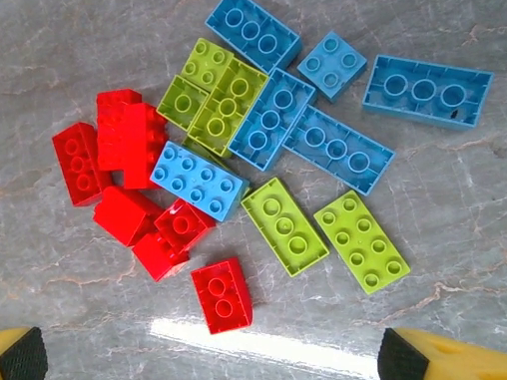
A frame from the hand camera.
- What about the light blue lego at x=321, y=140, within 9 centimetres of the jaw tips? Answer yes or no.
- No
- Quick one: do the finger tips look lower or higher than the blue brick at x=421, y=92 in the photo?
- Lower
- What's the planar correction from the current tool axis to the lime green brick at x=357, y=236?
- 9.7 centimetres right / 6.2 centimetres down
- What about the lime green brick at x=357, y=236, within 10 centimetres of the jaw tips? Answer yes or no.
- No
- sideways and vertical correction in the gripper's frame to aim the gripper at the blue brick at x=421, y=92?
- 12.8 centimetres right / 2.8 centimetres up
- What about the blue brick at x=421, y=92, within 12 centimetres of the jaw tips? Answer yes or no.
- No
